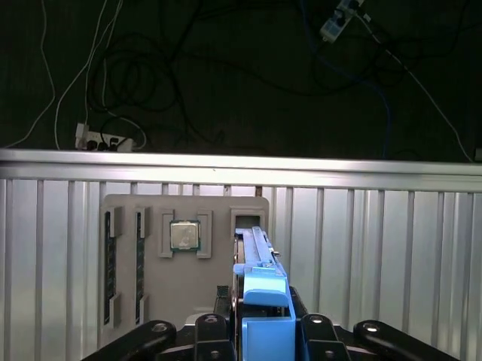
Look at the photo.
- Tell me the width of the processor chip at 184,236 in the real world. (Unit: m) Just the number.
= 0.037
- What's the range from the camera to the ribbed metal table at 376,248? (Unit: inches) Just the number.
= 15.2
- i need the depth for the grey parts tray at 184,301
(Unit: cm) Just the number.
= 37.5
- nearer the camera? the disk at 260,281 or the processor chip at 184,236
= disk
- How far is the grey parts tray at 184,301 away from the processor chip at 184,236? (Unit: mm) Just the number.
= 86
